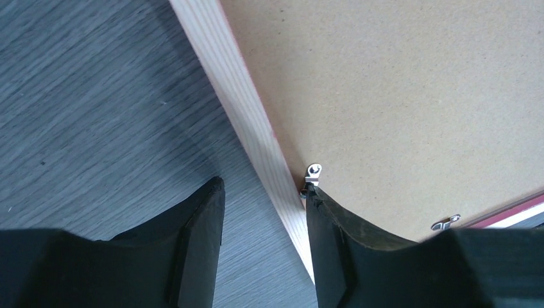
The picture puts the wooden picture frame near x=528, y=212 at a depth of 23.9 cm.
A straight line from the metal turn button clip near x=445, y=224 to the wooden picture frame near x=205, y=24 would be 23.3 cm long.
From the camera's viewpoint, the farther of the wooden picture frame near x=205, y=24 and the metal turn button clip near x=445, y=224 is the metal turn button clip.
